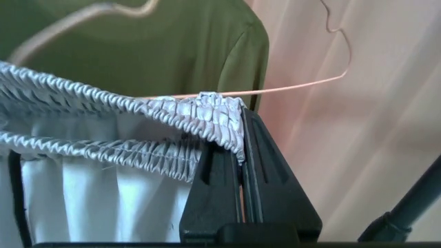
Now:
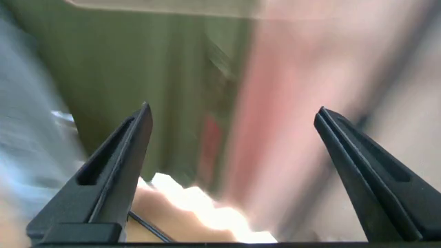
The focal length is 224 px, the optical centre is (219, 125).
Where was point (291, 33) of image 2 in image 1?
[293, 95]
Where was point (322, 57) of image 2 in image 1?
[326, 121]
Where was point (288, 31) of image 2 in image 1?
[290, 93]
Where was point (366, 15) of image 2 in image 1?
[373, 85]
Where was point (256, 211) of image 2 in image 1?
out of view
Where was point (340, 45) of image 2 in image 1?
[346, 111]
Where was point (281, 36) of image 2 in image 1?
[282, 97]
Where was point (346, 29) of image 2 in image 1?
[352, 96]
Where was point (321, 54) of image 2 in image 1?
[325, 117]
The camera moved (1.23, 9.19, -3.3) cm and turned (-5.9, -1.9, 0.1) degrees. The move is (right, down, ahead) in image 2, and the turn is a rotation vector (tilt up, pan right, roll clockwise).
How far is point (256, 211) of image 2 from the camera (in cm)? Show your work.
In image 1: out of view, so can't triangulate
Depth by eye ≈ 81.8 cm
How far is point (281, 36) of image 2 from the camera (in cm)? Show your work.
In image 1: (282, 97)
Lens distortion: small
Without the rotation = (282, 97) rotated by (5.9, 1.9, -0.1) degrees = (291, 73)
Disparity in y = 73 − 36 = 37 px
Pixels from centre = 73 − 125 = -52 px
Depth = (focal length × move down − pixels from centre × move ahead) / disparity = (224 × 9.19 − (-52) × (-3.3)) / 37 = (2058.56 − 171.6) / 37 = 1886.96 / 37 = 51.0 cm
